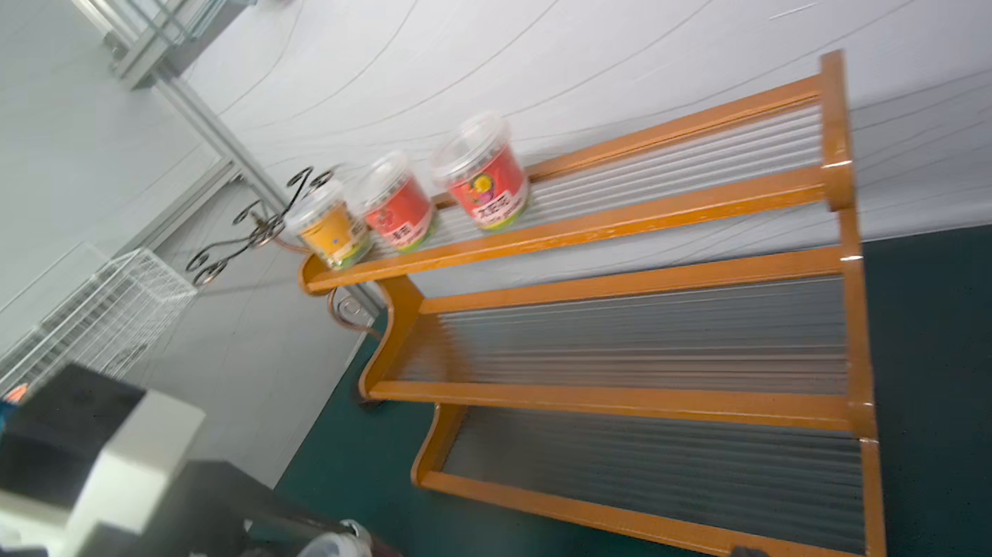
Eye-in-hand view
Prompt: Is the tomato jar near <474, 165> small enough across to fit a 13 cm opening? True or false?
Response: true

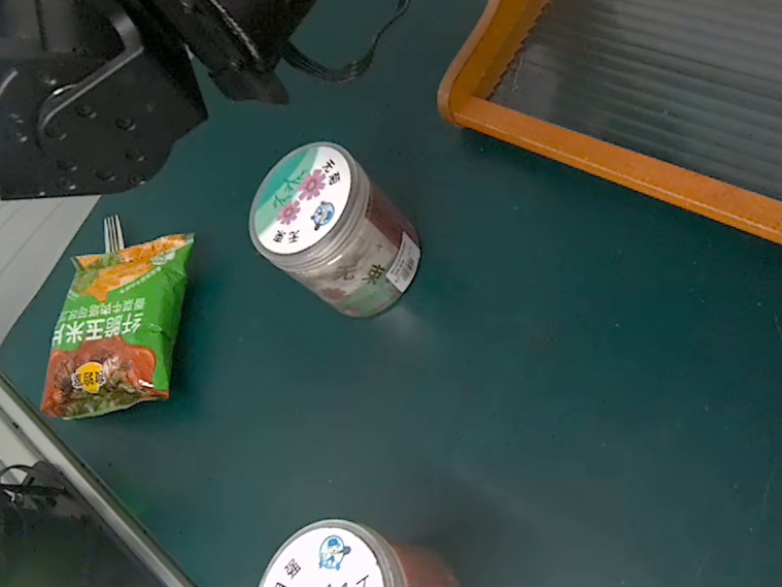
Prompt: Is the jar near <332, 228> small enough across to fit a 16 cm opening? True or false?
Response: true

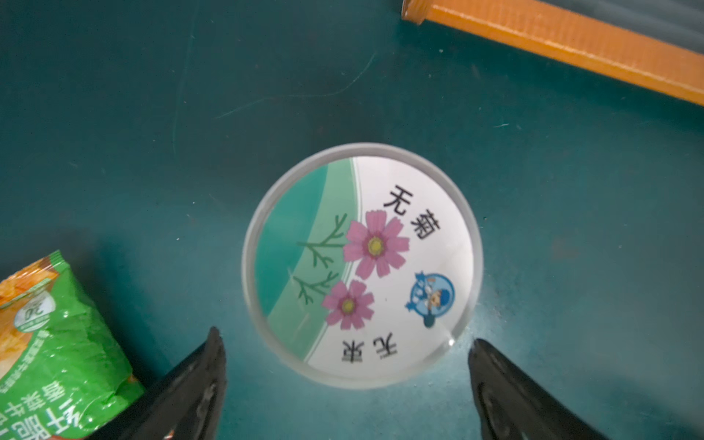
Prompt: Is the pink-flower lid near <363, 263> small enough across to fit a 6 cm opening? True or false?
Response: false

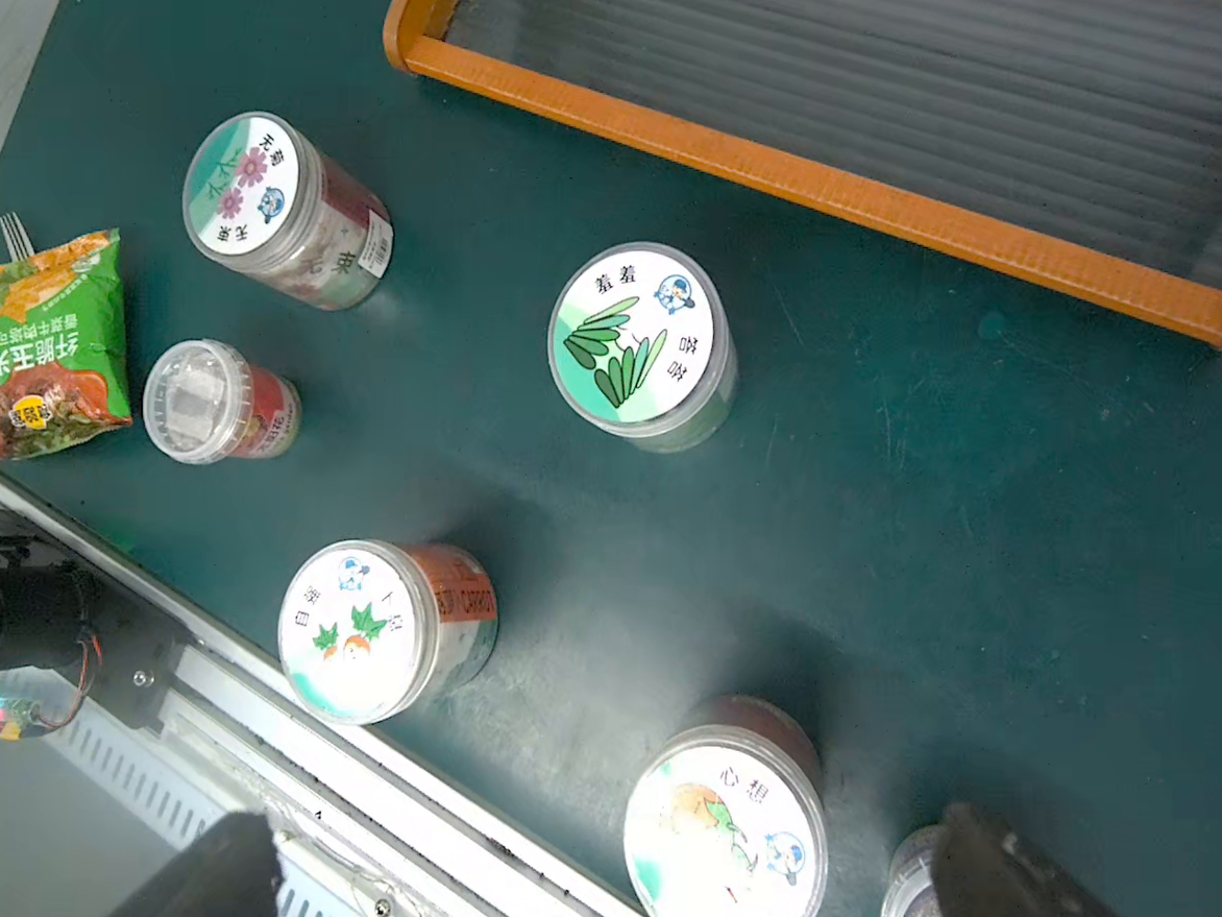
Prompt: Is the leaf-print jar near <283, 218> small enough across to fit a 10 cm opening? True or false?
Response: true

